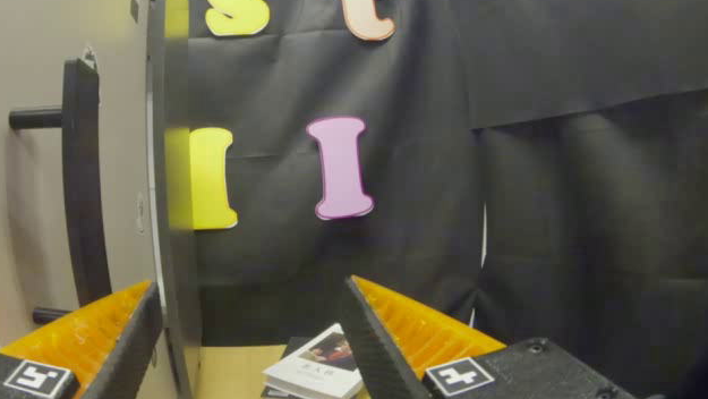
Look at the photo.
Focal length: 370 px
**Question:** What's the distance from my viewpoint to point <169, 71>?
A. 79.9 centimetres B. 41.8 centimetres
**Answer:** B. 41.8 centimetres

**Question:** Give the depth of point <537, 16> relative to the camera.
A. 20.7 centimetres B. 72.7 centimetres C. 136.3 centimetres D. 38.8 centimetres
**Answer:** B. 72.7 centimetres

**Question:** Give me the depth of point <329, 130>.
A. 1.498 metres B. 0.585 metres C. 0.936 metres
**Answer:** C. 0.936 metres

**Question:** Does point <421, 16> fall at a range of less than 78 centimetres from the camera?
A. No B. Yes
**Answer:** A. No

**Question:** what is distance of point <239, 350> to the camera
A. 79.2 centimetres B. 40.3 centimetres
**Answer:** A. 79.2 centimetres

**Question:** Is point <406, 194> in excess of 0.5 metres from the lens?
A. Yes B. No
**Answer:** A. Yes

